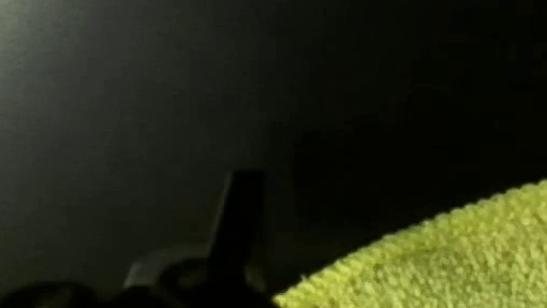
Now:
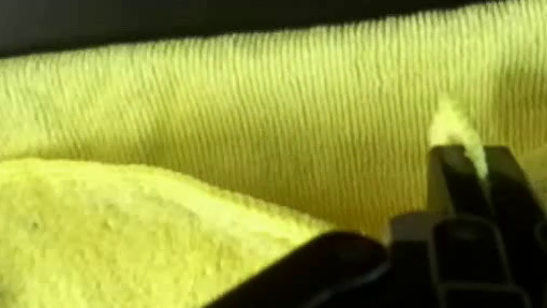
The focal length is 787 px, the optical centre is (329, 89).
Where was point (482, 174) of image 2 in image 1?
on the gripper
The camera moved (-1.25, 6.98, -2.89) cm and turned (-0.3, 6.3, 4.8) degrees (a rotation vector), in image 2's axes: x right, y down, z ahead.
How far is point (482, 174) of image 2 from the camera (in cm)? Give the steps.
Match in image 1: it moves with the camera, so can't triangulate
Estimated depth ≈ 15.7 cm
